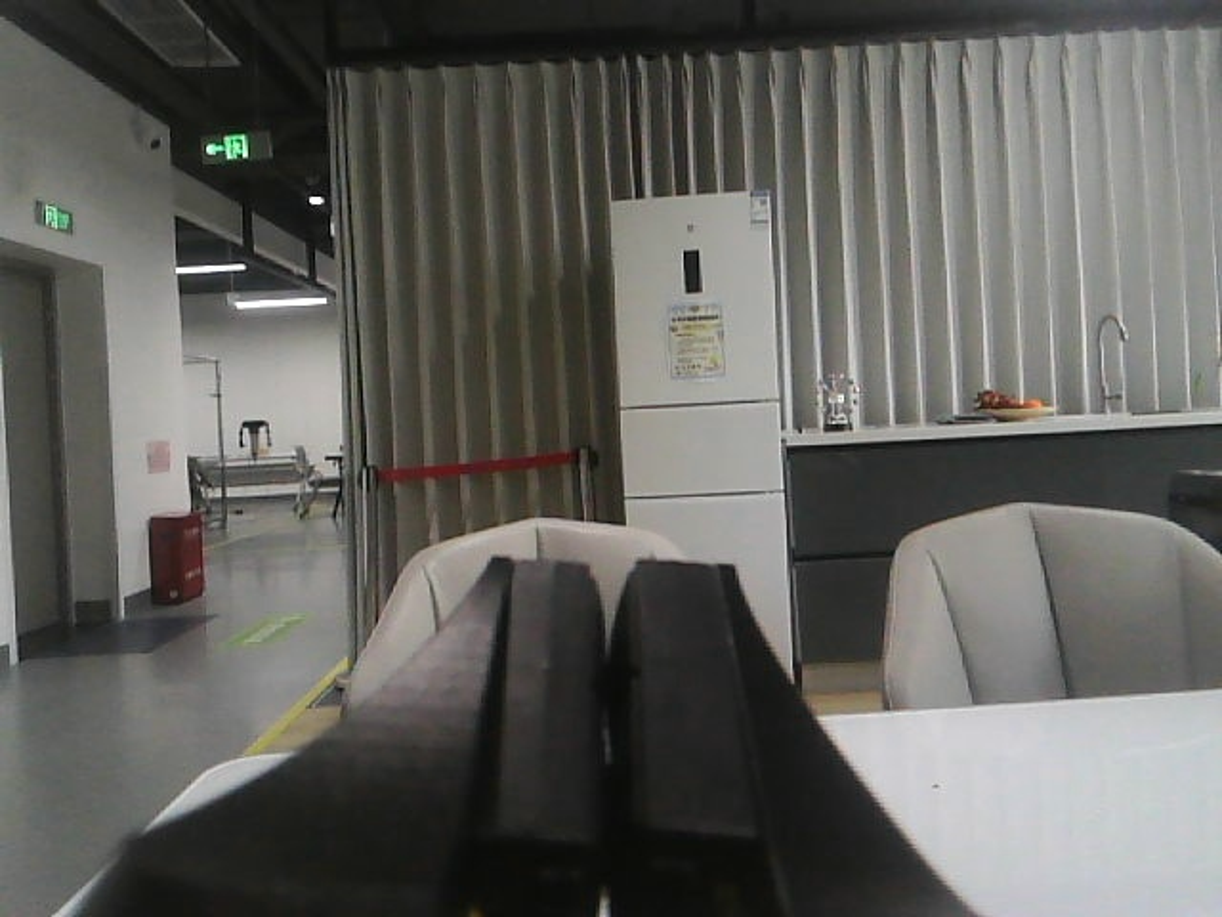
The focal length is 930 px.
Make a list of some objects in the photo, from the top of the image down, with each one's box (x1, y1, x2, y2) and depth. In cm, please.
white refrigerator: [611, 193, 794, 672]; 322.5 cm
beige upholstered chair: [882, 504, 1222, 709]; 112.1 cm
beige upholstered chair: [346, 518, 682, 707]; 117.6 cm

